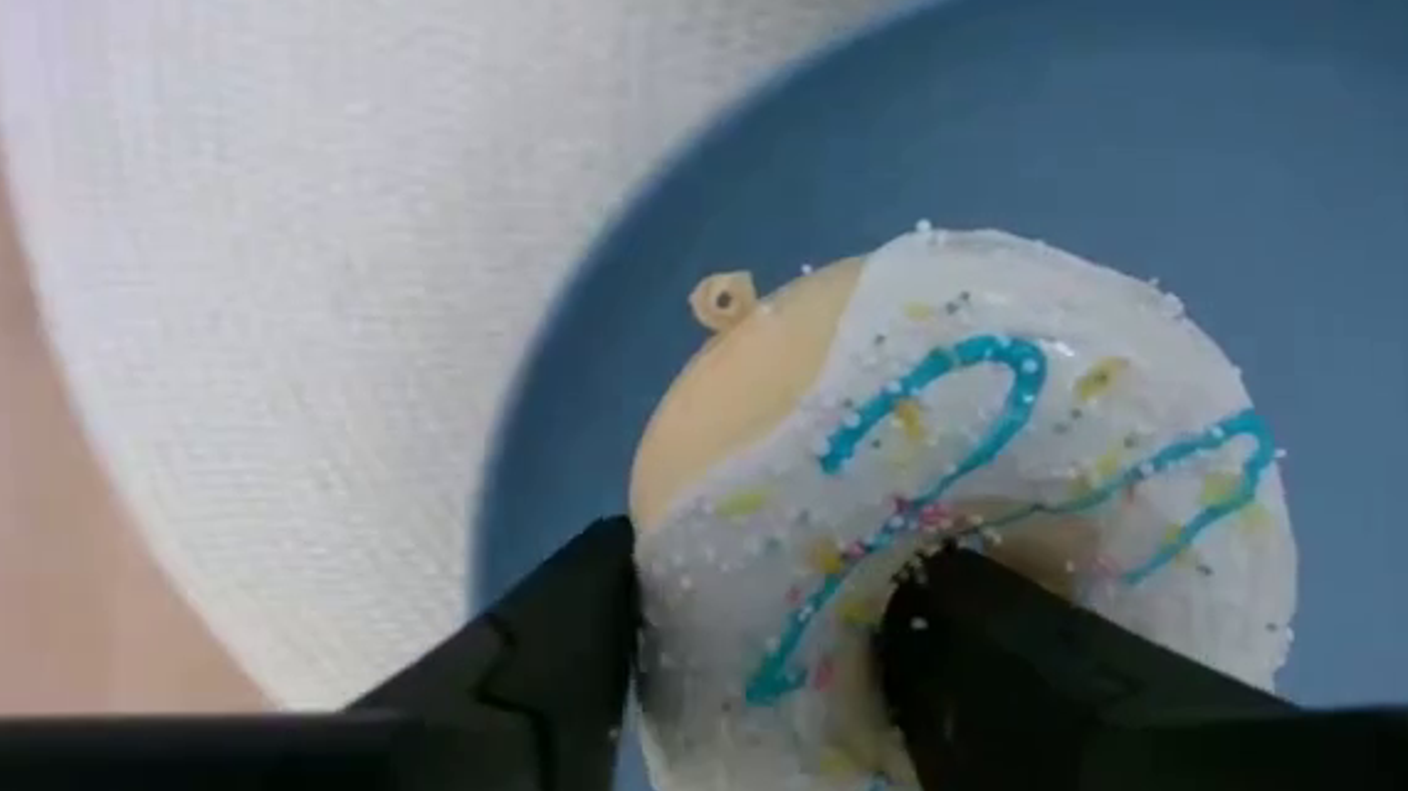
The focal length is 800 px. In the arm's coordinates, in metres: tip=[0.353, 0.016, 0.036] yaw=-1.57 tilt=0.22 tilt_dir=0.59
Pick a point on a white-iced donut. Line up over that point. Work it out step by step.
White-iced donut: pixel (986, 485)
Where the gripper would land: (742, 533)
Gap right in the image ≈ 0.025 m
Gap up in the image ≈ 0.014 m
Image right, in the arm's axes = (cos(yaw), sin(yaw)) = (cos(-1.57), sin(-1.57)) = (0.001, -1.000)
Image up, in the arm's axes = (-sin(yaw), cos(yaw)) = (1.000, 0.001)
Move = gap right × image right + gap up × image up = 0.025 × (0.001, -1.000) + 0.014 × (1.000, 0.001) = (0.014, -0.025) m
Target = tip + move = (0.353, 0.016) + (0.014, -0.025) = (0.367, -0.009) m
Length of the move = √(0.014² + (-0.025)²) = 0.029 m
Already lined up (within 0.02 m)? 0.029 ≥ 0.02, so no
